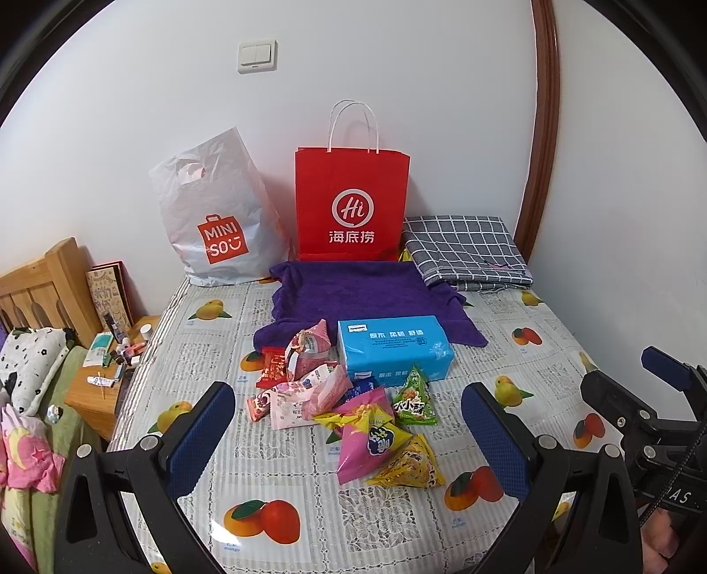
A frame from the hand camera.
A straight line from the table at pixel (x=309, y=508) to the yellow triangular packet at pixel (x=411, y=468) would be 12.0 cm long.
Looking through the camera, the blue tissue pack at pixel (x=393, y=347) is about 36.1 cm away.
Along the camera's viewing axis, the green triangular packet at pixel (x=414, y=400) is 31.4 cm out.
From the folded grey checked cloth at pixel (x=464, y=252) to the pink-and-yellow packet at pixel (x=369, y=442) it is 53.4 cm.
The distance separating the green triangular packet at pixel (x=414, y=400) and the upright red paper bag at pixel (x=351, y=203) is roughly 39.1 cm.
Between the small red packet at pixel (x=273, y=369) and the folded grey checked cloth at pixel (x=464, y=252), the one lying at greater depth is the folded grey checked cloth.
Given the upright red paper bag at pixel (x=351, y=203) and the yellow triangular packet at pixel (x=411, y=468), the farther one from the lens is the upright red paper bag.
